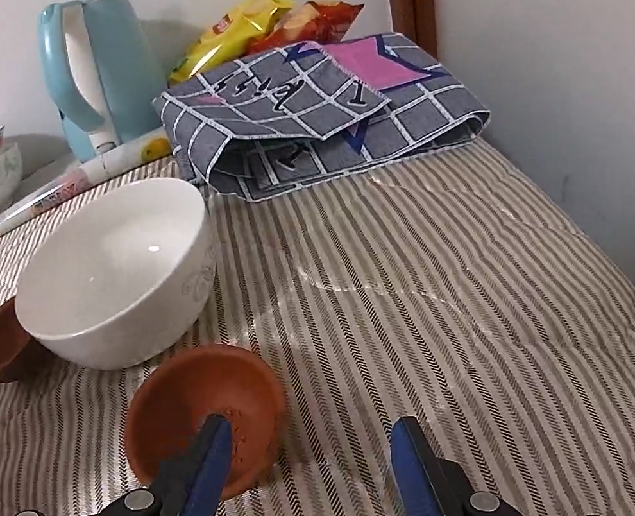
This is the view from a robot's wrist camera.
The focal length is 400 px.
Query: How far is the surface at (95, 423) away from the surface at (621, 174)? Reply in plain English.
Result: About 0.461 metres apart.
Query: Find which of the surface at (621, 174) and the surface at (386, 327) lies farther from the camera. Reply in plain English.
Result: The surface at (621, 174) is the more distant one.
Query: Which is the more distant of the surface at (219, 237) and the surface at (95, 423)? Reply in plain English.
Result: I'd go with the surface at (219, 237).
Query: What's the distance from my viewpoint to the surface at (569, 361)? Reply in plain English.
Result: Maybe 0.167 metres.
